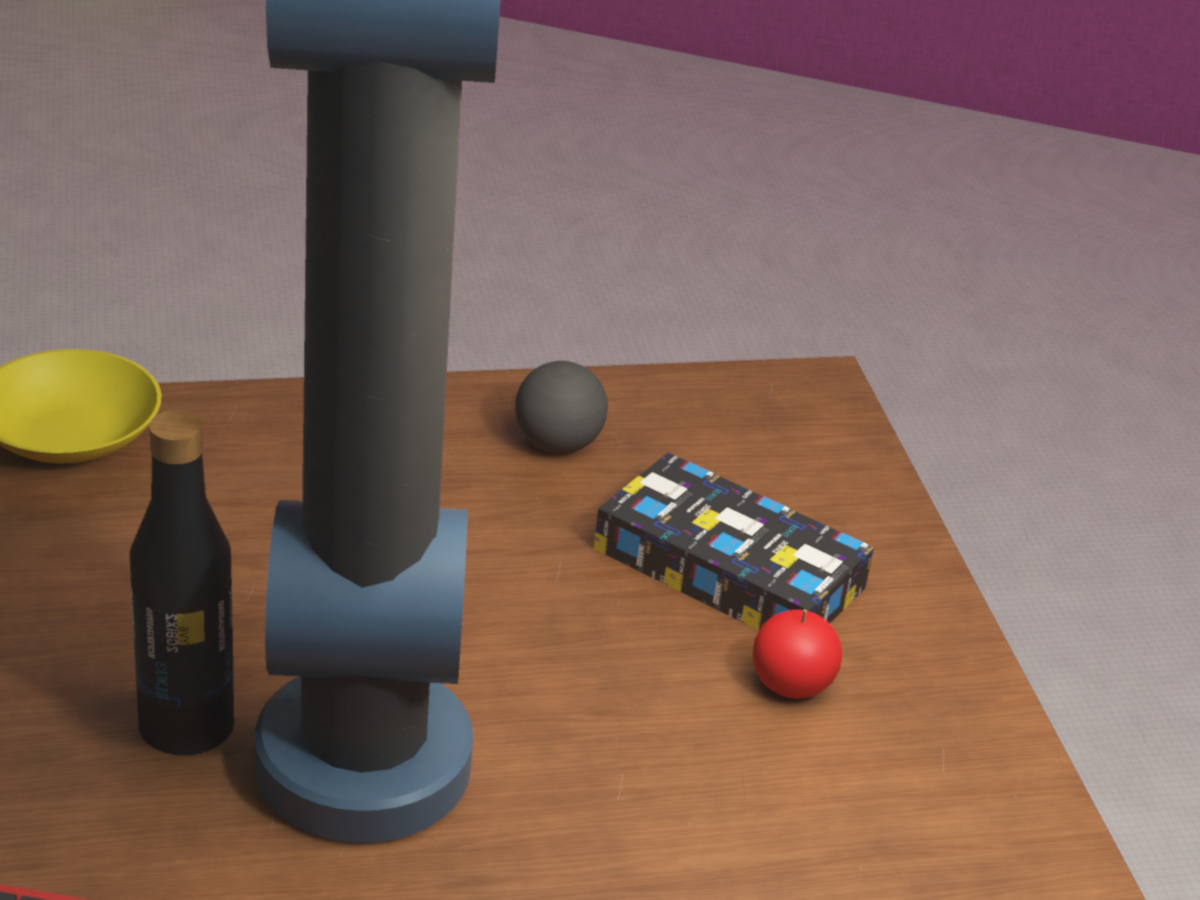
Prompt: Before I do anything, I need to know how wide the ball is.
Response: 0.2 ft.

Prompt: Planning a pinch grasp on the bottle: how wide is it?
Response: 0.2 ft.

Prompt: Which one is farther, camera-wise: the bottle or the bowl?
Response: The bowl.

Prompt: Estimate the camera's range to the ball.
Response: 5.2 ft.

